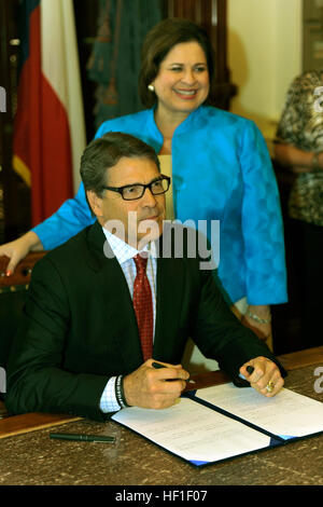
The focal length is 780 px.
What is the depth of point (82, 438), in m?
1.713
